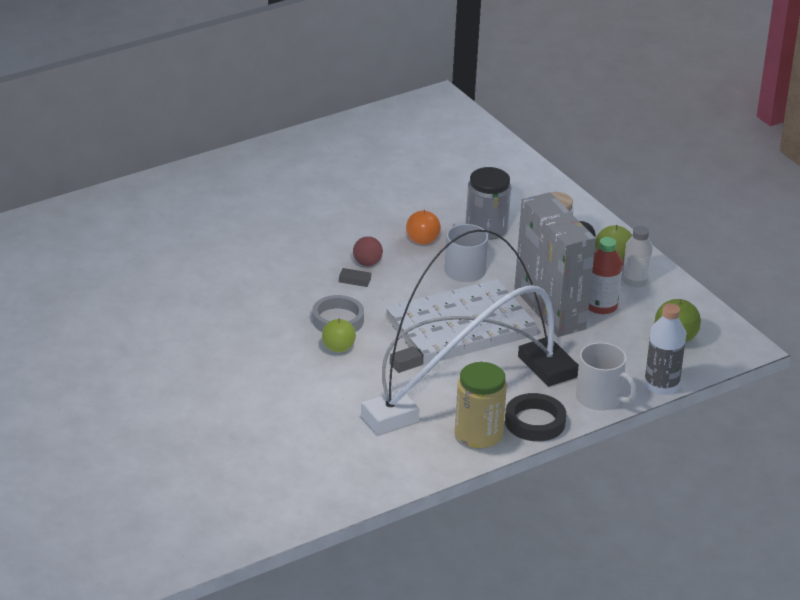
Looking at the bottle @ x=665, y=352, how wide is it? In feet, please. Probably around 0.2 ft.
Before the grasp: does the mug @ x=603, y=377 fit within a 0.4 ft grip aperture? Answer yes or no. yes
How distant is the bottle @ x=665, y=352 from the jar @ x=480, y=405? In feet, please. approx 1.2 ft
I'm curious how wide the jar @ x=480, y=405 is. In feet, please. Around 0.3 ft, I'd say.
